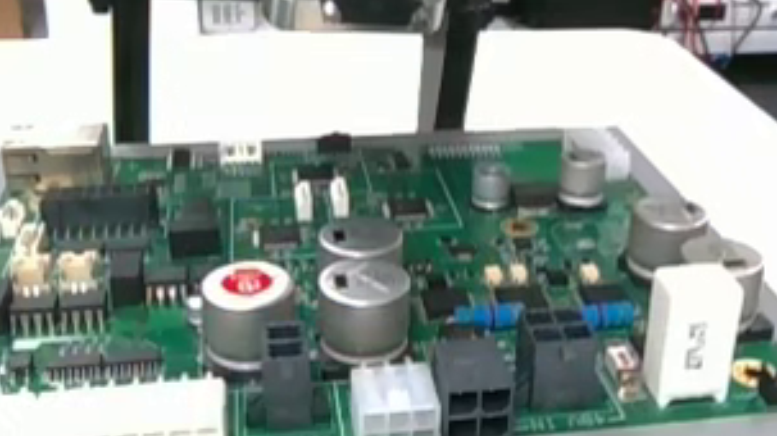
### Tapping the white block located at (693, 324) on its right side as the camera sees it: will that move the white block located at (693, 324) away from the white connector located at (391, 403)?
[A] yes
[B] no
[B] no

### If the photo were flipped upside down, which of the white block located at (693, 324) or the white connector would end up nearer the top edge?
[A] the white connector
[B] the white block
[A] the white connector

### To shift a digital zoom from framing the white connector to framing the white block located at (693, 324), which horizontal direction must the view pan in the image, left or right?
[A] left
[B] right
[B] right

